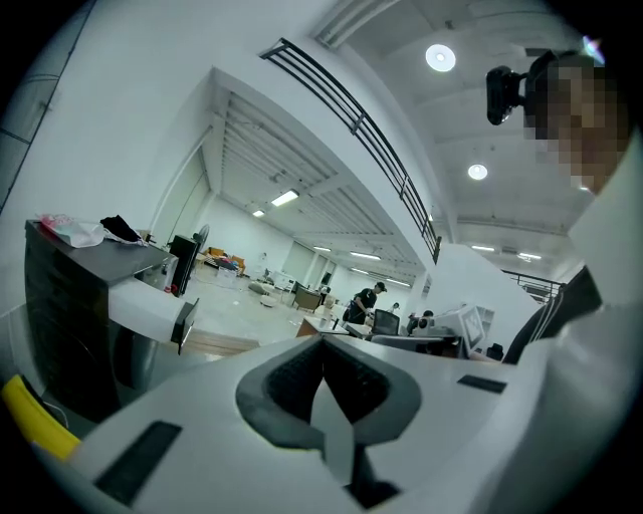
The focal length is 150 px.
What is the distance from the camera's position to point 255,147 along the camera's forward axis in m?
2.145

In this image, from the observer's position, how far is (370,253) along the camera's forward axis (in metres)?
4.662

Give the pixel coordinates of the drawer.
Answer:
[141,299]

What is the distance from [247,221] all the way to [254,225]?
0.307m

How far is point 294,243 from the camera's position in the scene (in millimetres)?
5963

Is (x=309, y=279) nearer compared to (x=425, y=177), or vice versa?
(x=425, y=177)

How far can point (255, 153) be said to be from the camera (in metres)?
2.311

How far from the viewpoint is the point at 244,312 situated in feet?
10.111

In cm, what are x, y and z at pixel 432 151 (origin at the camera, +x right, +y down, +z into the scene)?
(258.8, -250.4, 254.3)

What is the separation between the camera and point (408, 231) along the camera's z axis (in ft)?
9.223

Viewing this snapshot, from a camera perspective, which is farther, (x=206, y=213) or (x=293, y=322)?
(x=206, y=213)

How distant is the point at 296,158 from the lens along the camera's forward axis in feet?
7.061

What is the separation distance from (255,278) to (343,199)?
468.7 centimetres

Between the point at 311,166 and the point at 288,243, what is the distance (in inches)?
168.51

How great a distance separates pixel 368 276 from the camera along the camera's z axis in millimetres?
5406

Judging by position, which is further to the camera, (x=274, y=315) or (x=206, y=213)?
(x=206, y=213)

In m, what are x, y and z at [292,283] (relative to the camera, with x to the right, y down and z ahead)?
(-1.093, 0.972, 6.156)

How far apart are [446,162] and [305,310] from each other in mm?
5955
